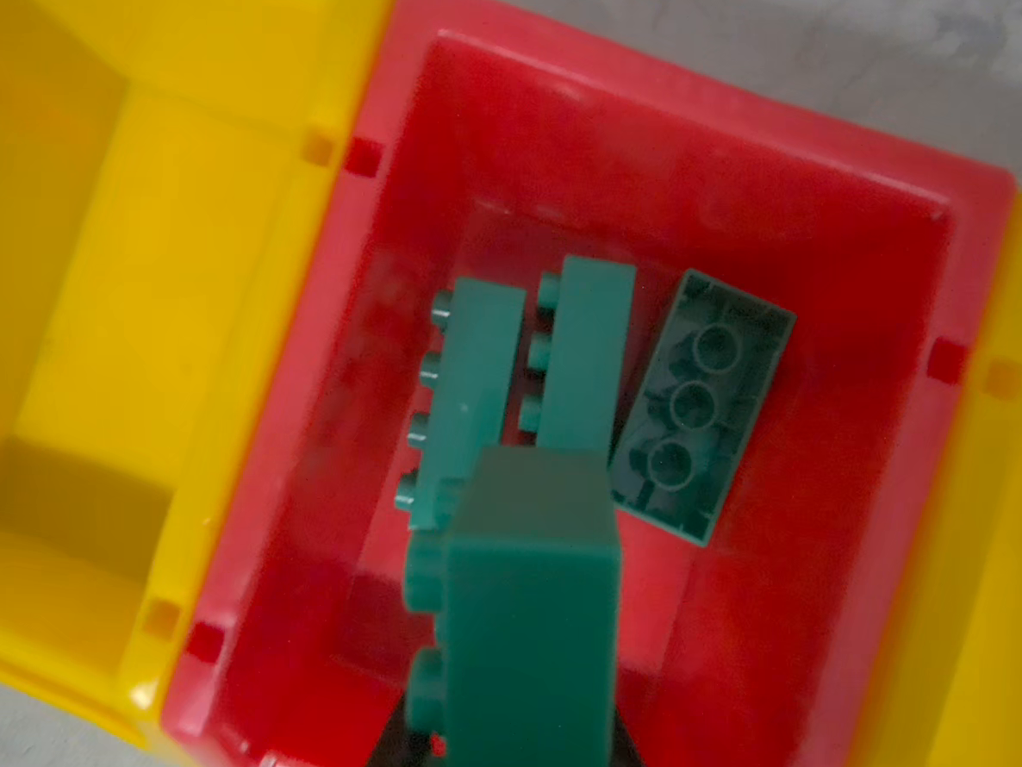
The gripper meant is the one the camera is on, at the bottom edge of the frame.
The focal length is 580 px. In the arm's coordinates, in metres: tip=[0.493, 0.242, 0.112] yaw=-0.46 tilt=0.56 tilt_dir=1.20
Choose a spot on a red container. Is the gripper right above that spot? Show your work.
Red container: pixel (541, 145)
Where the gripper would land: (493, 738)
Error right in the image ~ 0.009 m
Error up in the image ~ 0.110 m
Image right, in the arm's axes = (cos(yaw), sin(yaw)) = (cos(-0.46), sin(-0.46)) = (0.896, -0.444)
Image up, in the arm's axes = (-sin(yaw), cos(yaw)) = (0.444, 0.896)
Move = error right * image right + error up * image up = 0.009 * (0.896, -0.444) + 0.110 * (0.444, 0.896) = (0.057, 0.095) m
Goal = tip + move = (0.493, 0.242) + (0.057, 0.095) = (0.550, 0.337) m
Distance to move = sqrt(0.057**2 + 0.095**2) = 0.111 m
Lined up (within 0.02 m)? 0.111 >= 0.02, so no
